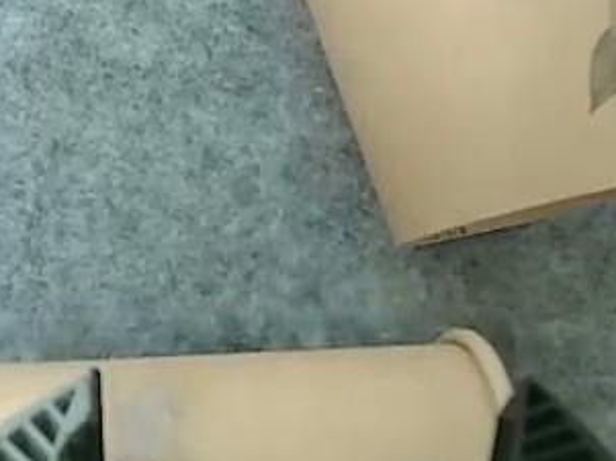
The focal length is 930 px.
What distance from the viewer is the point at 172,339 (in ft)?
0.66

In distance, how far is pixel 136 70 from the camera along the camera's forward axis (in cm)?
20.5

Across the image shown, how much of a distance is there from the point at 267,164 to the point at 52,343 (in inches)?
2.41

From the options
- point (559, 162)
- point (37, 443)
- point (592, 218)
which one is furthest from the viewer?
point (592, 218)

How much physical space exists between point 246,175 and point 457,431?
89 mm

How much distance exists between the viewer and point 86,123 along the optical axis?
0.20m

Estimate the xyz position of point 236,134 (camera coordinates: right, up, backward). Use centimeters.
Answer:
(-1.6, 2.1, -20.8)

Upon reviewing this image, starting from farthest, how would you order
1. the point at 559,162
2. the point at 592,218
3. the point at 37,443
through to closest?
the point at 592,218, the point at 559,162, the point at 37,443

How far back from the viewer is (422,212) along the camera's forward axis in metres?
0.17

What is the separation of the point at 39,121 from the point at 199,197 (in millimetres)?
39

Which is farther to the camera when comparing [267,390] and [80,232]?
[80,232]

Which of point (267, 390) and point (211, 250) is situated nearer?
point (267, 390)

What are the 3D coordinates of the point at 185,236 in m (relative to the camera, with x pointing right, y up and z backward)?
(-0.027, -0.001, -0.203)

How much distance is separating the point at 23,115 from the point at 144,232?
0.120ft

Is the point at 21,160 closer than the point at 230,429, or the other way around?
the point at 230,429

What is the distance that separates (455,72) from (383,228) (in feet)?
0.19

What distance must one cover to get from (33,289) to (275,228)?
0.05m

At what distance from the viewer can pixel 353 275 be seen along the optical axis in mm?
209

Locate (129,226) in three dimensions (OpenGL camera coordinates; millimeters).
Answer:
(-39, 1, -200)

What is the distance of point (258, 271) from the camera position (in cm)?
20.5

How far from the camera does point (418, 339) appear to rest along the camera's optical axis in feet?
0.69

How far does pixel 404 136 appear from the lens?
0.551 feet

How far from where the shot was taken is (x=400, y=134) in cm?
16.9
